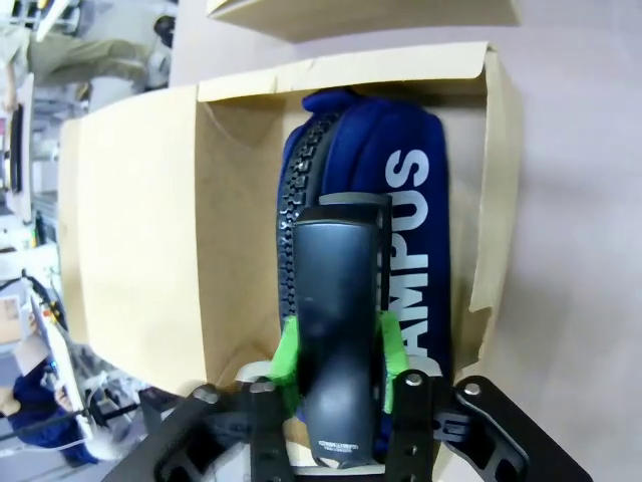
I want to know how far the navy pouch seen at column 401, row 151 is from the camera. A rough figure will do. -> 0.17 metres.
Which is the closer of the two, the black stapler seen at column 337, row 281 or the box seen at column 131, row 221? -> The black stapler is the nearer one.
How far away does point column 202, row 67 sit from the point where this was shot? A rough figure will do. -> Estimated at 0.34 metres.
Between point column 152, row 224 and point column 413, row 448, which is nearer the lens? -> It looks like point column 413, row 448 is nearer.
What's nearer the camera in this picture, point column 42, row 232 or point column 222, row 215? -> Point column 222, row 215 is the nearer one.
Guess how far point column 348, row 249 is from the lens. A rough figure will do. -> 0.11 metres, roughly.
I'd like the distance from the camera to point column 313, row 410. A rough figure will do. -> About 0.13 metres from the camera.
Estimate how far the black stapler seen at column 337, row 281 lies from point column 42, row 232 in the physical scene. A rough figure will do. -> roughly 1.99 metres
